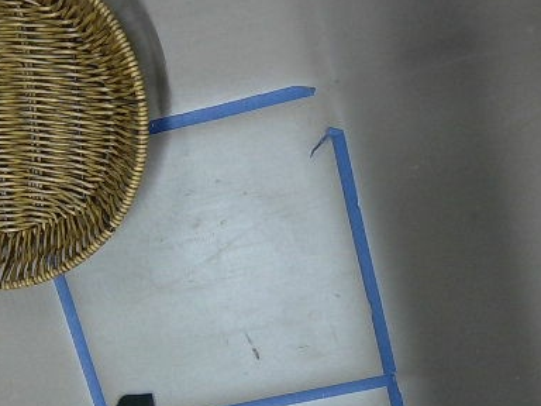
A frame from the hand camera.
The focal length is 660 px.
[request] What distance is the surface at (104, 69) from the camera at? Answer in cm. No need to be exact.
[reply] roughly 46 cm
[request] What distance is the surface at (73, 206) from the camera at? Answer in cm. No need to be exact.
[reply] roughly 49 cm
[request] What distance is the surface at (251, 71) from the camera at? Answer in cm. No need to be exact.
[reply] roughly 47 cm
[request] What distance is the surface at (468, 162) from the camera at? Answer in cm. No need to be exact.
[reply] roughly 47 cm
[request] What distance is the surface at (219, 334) from the camera at? Answer in cm. No need to be exact.
[reply] roughly 52 cm
[request] What distance is the surface at (526, 374) from the camera at? Answer in cm. No need to be exact.
[reply] roughly 51 cm
[request] Estimate the camera's range to the surface at (302, 340). Answer in cm. No need to be exact.
[reply] roughly 51 cm
[request] The surface at (251, 71) to the surface at (73, 206), how far? Answer in cm. No need to be exact.
[reply] roughly 16 cm
